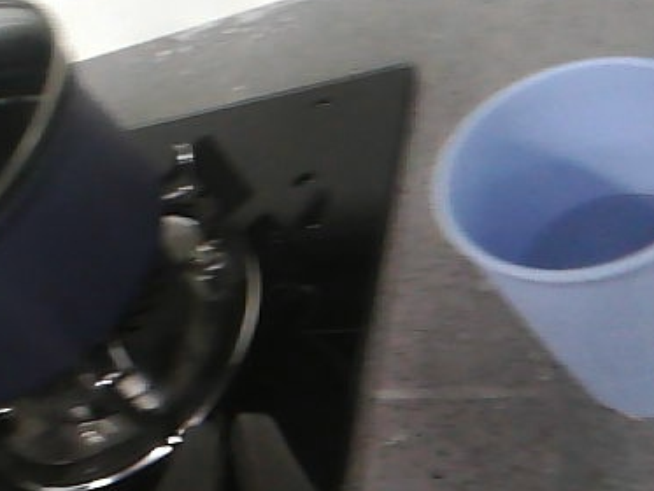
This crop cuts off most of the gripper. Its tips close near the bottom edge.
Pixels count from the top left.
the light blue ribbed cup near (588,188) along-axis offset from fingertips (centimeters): 19.3
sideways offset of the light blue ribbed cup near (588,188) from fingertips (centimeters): right 12.1
